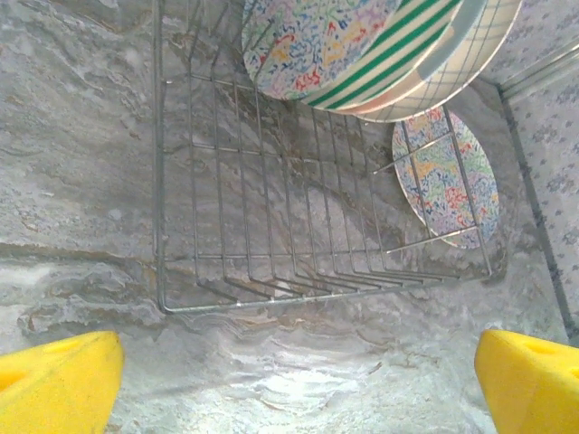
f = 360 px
Out of the point at [337, 194] and the mosaic plate at pixel [308, 45], which is closer in?
=> the mosaic plate at pixel [308, 45]
Which has more distance from the camera: the point at [180, 183] or the point at [41, 264]?
=> the point at [180, 183]
What's the length of the vector from the point at [337, 194] to the mosaic plate at pixel [308, 45]?
=> 0.180 meters
The point at [500, 87] is it farther from camera than the point at [183, 67]?
=> yes
The point at [91, 282] — depth?
=> 0.292 meters
The point at [546, 297] is how far from the camera?
=> 0.641 meters
I want to know how far the point at [91, 282] is from the point at [180, 183].
=> 0.120 meters
